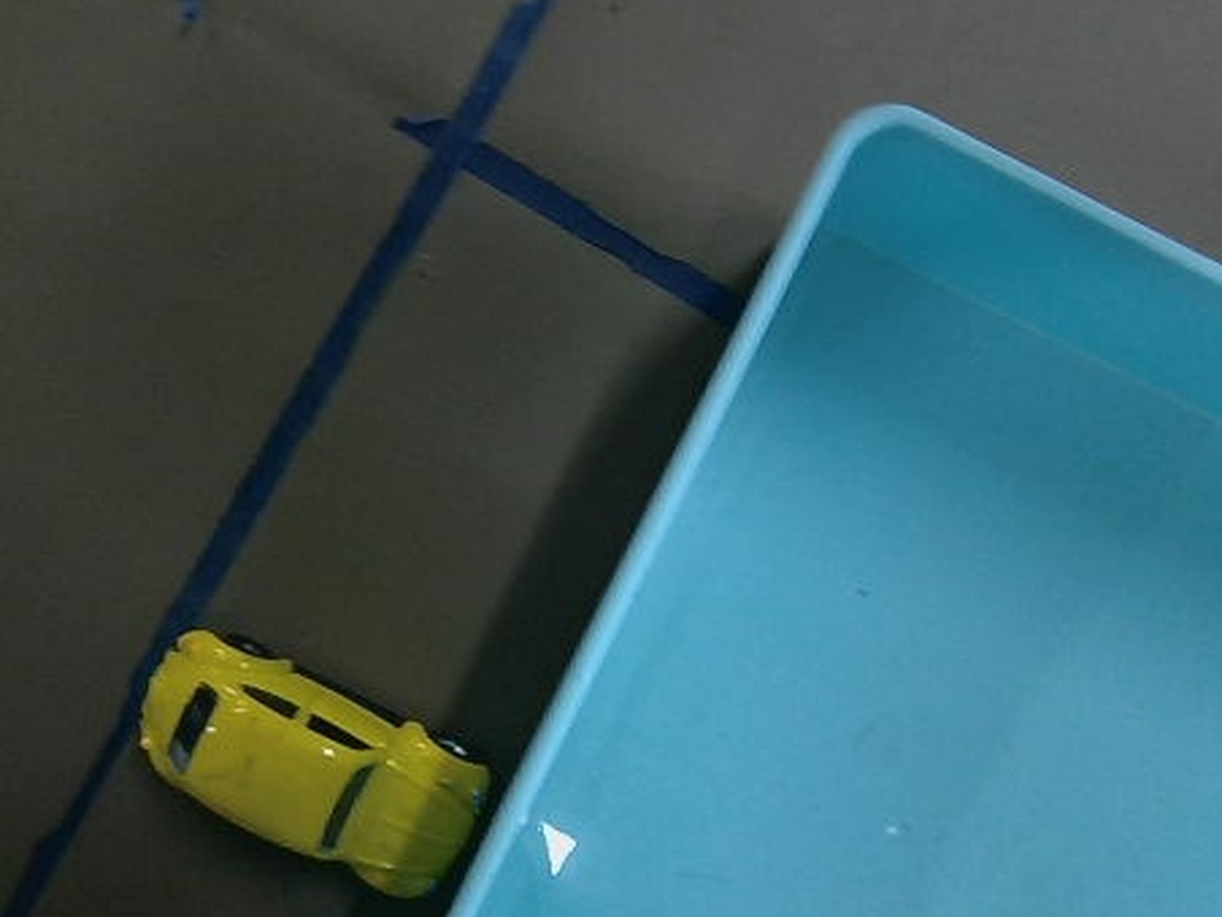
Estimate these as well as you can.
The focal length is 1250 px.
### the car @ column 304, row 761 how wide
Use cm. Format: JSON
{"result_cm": 5.0}

